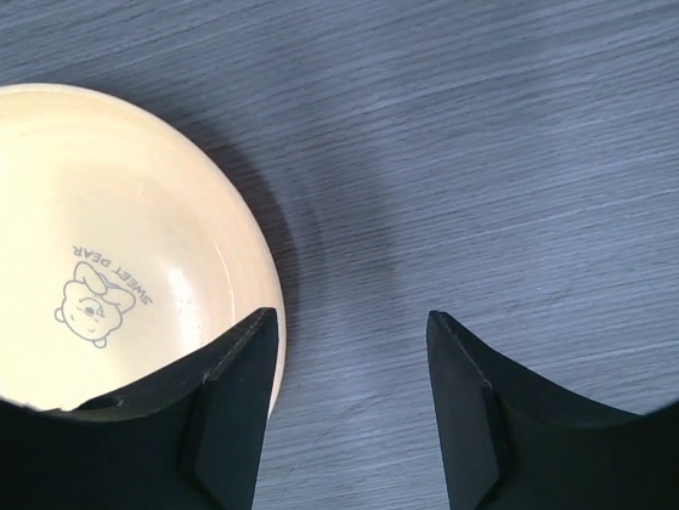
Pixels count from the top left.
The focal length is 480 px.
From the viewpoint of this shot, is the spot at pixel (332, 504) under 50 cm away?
Yes
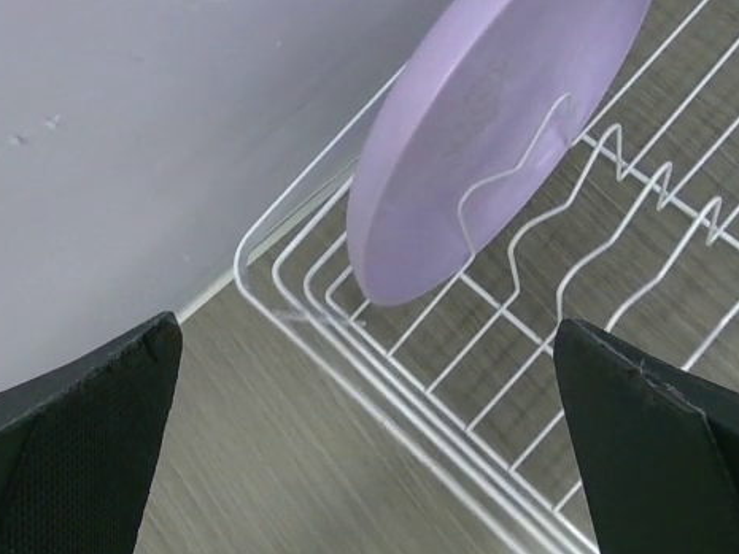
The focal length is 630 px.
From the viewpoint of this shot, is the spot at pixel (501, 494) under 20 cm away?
No
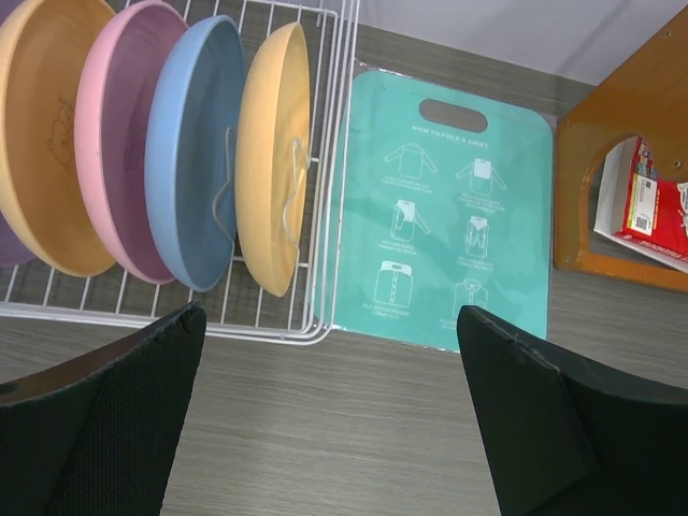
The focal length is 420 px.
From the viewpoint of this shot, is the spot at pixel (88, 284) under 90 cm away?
Yes
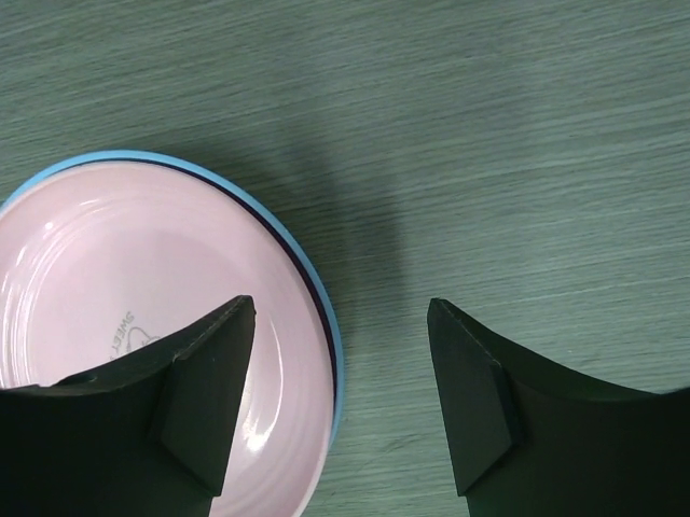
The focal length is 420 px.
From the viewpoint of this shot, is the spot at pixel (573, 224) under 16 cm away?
No
